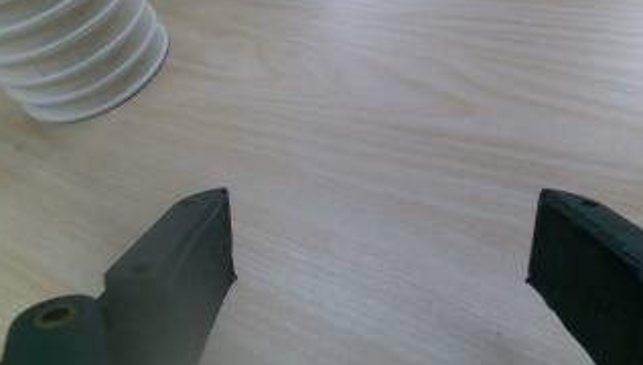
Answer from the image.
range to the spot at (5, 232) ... 19.8 centimetres.
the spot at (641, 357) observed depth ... 6.6 centimetres.
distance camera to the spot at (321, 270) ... 15.6 centimetres.
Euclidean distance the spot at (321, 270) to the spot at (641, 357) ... 10.3 centimetres.
